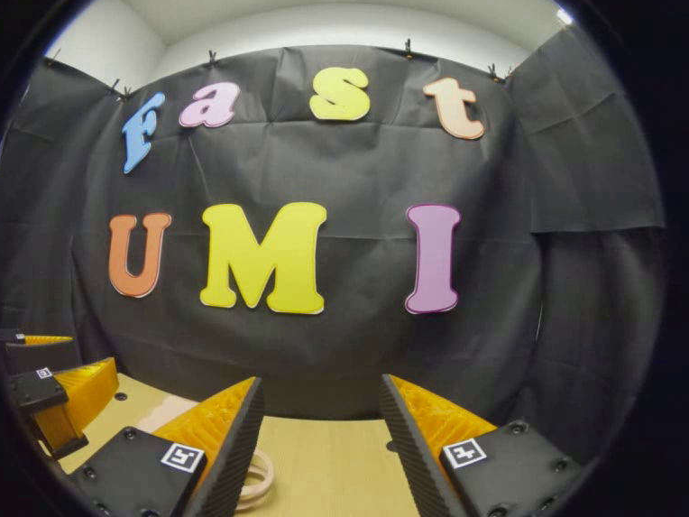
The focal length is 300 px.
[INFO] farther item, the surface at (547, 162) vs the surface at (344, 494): The surface at (547, 162).
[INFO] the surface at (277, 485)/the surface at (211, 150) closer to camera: The surface at (277, 485).
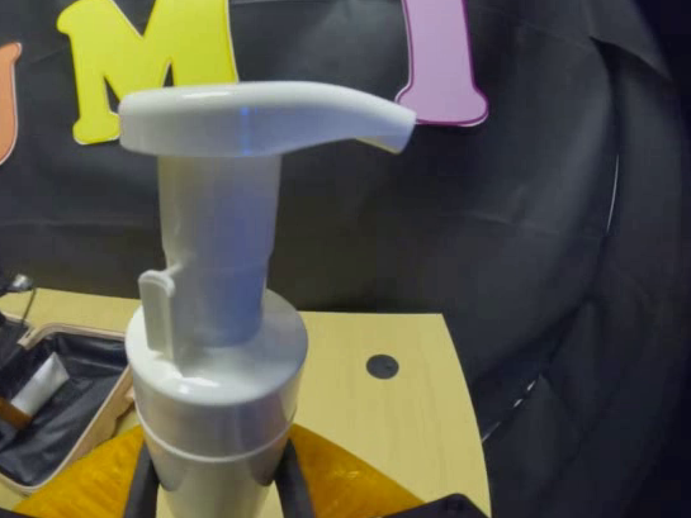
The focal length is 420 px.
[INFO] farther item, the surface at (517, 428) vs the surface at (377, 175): The surface at (517, 428).
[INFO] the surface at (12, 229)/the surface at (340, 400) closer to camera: The surface at (340, 400).
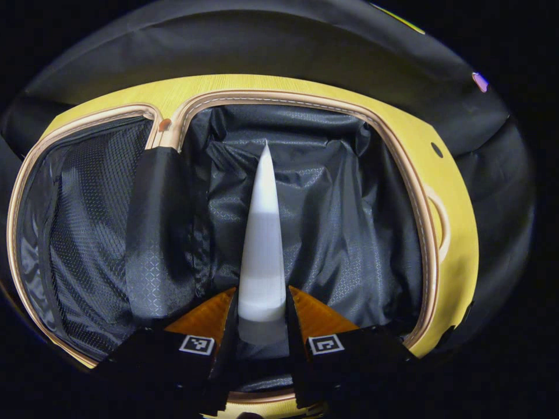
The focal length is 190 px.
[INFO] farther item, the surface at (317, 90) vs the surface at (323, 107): The surface at (317, 90).
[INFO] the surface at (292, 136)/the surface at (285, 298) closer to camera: The surface at (285, 298).
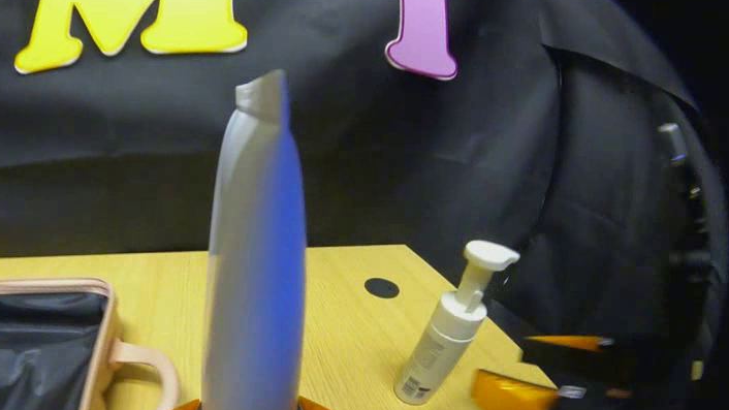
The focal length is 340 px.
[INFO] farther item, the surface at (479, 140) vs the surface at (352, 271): The surface at (479, 140).
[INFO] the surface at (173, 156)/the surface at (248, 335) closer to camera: The surface at (248, 335).
